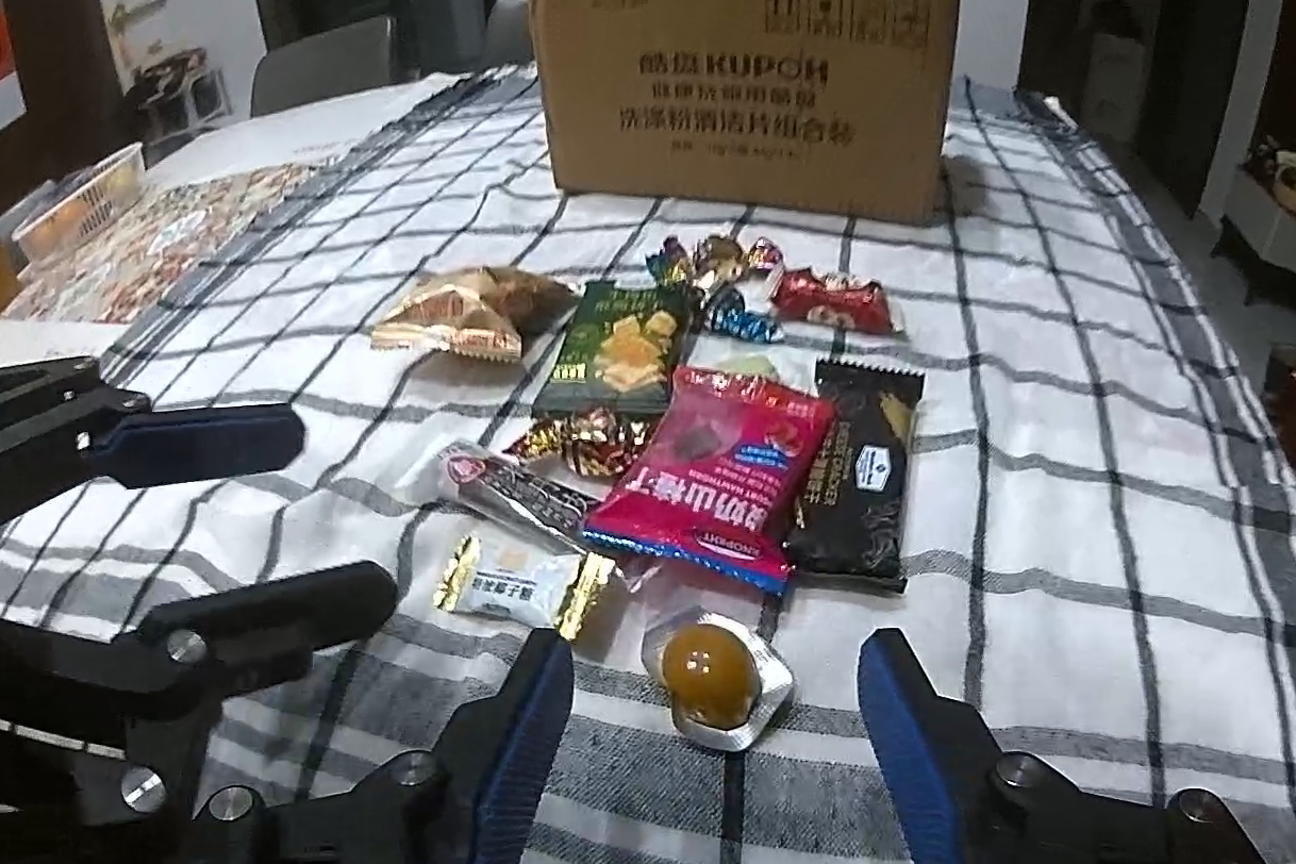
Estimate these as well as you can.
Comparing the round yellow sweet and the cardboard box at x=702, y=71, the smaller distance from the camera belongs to the round yellow sweet.
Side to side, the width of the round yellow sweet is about 0.027 metres.
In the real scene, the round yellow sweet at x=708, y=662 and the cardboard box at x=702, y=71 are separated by 0.299 metres, point to point.
